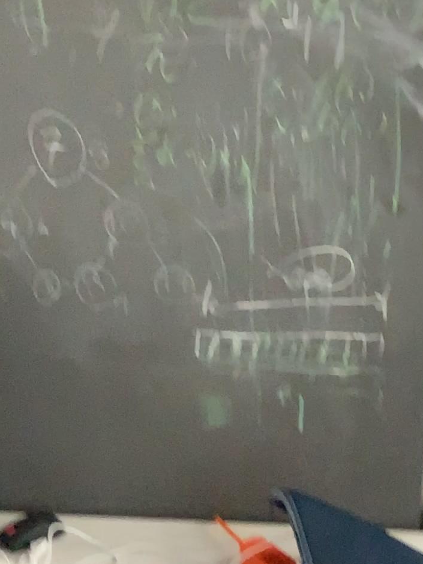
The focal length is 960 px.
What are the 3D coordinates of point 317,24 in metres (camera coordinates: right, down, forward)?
(0.14, -0.34, 1.33)

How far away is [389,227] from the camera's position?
4.60ft

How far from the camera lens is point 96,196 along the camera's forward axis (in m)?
1.44

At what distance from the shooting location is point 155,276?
4.81 feet

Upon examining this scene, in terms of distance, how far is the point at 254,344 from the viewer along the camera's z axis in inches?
58.3

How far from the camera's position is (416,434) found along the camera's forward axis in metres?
1.50

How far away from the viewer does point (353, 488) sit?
154 cm

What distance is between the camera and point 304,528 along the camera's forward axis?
1242mm

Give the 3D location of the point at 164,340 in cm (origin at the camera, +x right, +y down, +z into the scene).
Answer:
(-7, 9, 150)

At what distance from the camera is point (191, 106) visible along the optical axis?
1.38 metres

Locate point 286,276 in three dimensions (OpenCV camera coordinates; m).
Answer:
(0.11, -0.01, 1.44)

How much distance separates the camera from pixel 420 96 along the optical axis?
1346 millimetres
